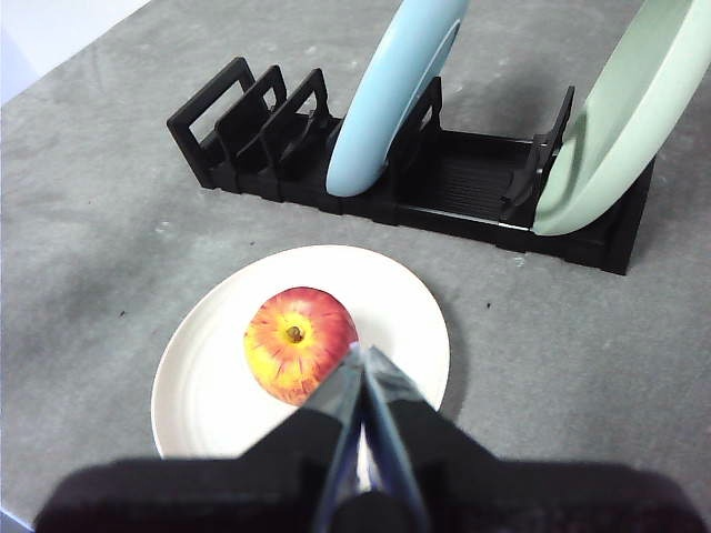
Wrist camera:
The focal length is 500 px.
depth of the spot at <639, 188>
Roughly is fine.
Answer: 30 centimetres
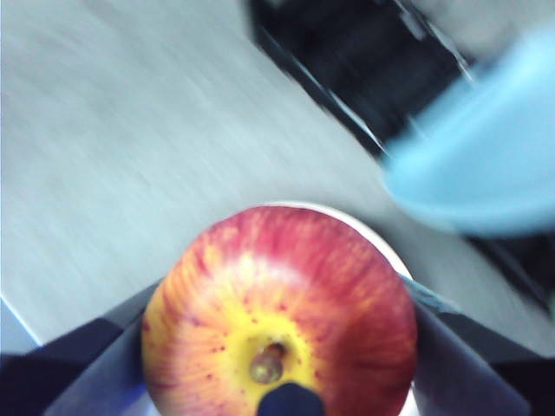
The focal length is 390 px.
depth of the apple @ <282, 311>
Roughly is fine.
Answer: 8 centimetres
